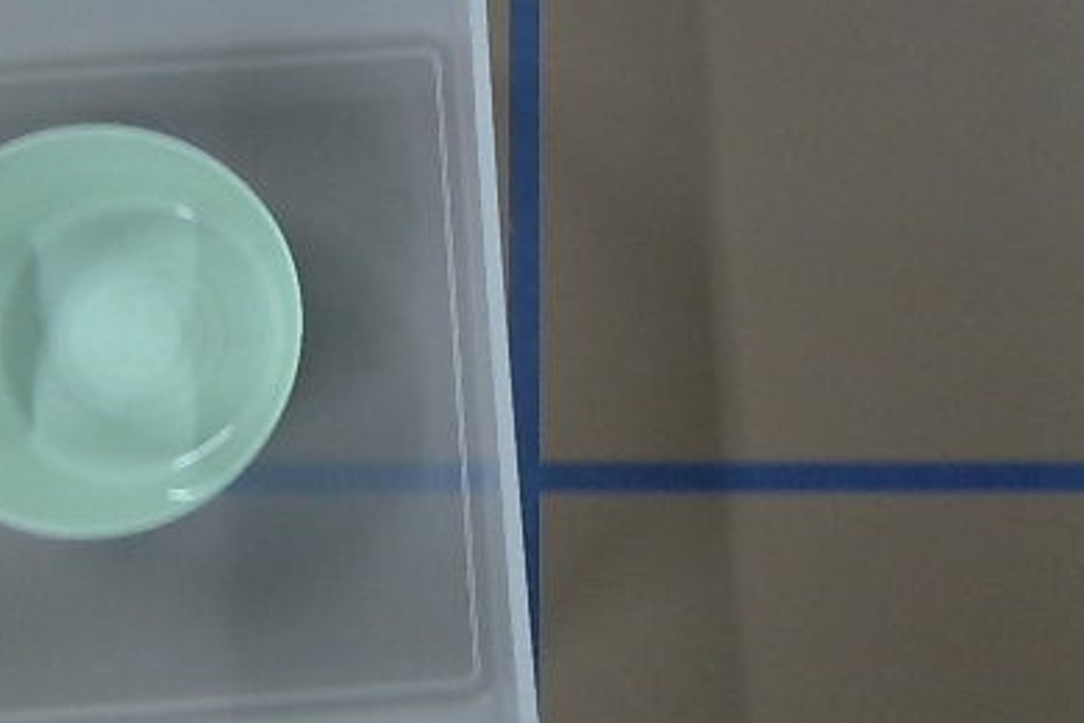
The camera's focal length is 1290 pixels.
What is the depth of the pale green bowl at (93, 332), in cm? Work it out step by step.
Actual size: about 11.9 cm
Edge pixels: (91, 126), (91, 538)
Size in pixels = 538 - 126 = 412 px
Distance from the camera = focal length * actual size / size in pixels = 1290 * 11.9 / 412 = 37.3 cm
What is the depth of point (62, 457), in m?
0.41
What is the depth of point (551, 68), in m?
0.43
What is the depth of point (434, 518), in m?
0.41
